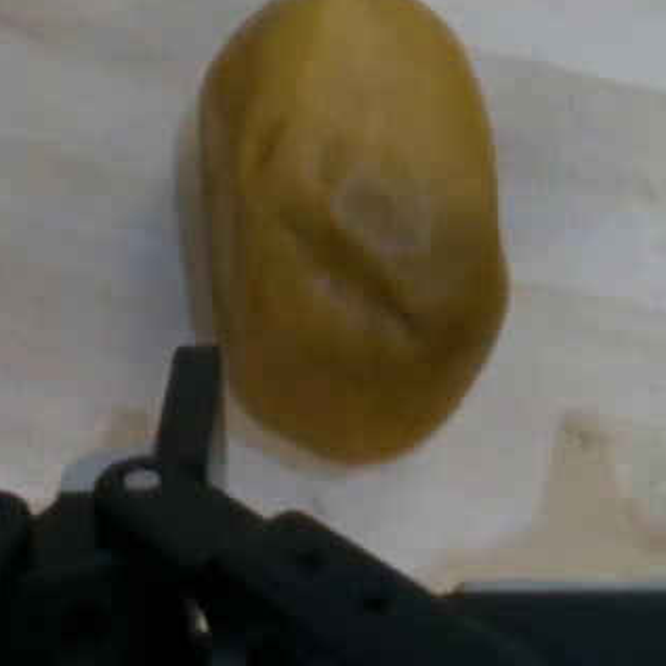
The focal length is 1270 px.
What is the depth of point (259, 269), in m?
0.220
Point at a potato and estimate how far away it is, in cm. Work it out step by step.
Pixel: (343, 135)
Endpoints: (206, 232), (494, 200)
Span in the image = √((494 − 206)² + (232 − 200)²) = 290 px
True span ≈ 5.4 cm
Depth = focal length × true span ÷ span in the image = 1270 × 5.4 ÷ 290 = 23.6 cm
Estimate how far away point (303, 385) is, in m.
0.222
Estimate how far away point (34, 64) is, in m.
0.283
